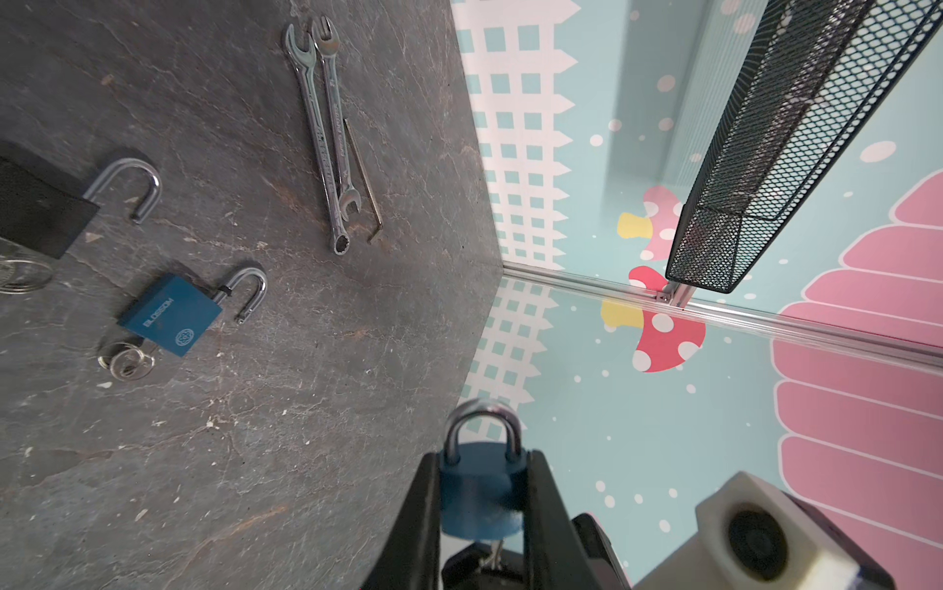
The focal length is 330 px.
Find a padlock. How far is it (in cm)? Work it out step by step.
Location: (483, 470)
Opposite edges: (439, 469), (526, 469)
Span in the image = 526 - 439 = 87 px
Physical span: about 2.2 cm
Depth = focal length * physical span / span in the image = 330 * 2.2 / 87 = 8.3 cm
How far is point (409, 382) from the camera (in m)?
0.51
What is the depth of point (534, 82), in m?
0.51
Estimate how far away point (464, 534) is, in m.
0.07
